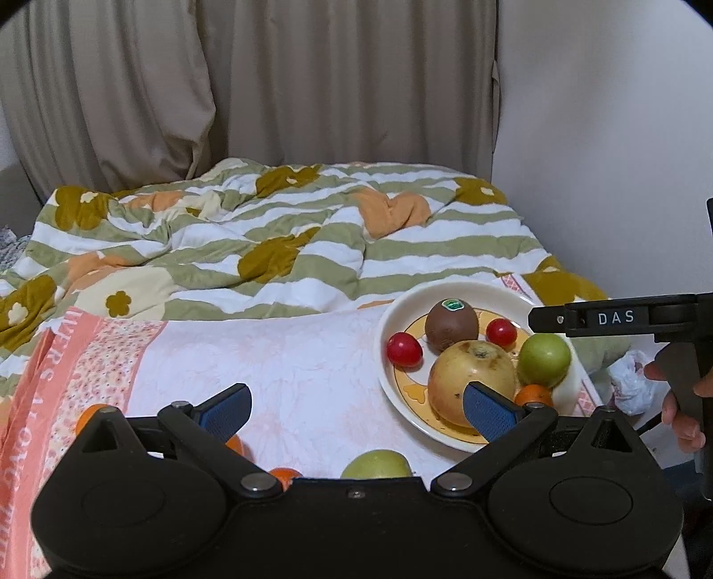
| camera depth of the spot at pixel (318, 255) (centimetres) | 67.5 |
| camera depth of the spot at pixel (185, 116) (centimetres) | 94.0 |
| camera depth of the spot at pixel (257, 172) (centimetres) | 108.6 |
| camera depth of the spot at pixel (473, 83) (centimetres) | 105.2 |
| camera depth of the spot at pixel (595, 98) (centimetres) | 56.8 |
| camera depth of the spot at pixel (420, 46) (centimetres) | 96.4 |
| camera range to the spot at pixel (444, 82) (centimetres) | 108.0 |
